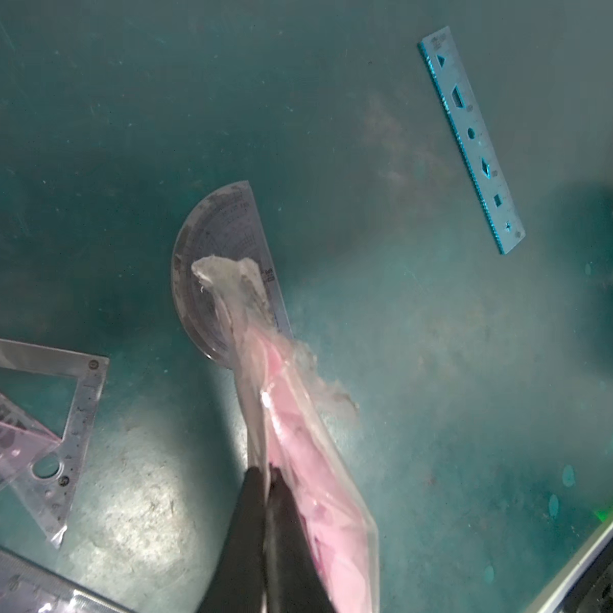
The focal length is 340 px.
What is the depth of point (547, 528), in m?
0.281
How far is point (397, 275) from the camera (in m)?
0.222
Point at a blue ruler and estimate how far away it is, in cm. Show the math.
Location: (438, 47)
Opposite edges: (432, 33), (512, 247)
Apparent span = √((512 − 432)² + (247 − 33)²) = 228 px
Actual span ≈ 15.6 cm
Depth = focal length × actual span ÷ apparent span = 340 × 15.6 ÷ 228 = 23.3 cm
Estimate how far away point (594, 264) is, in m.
0.308
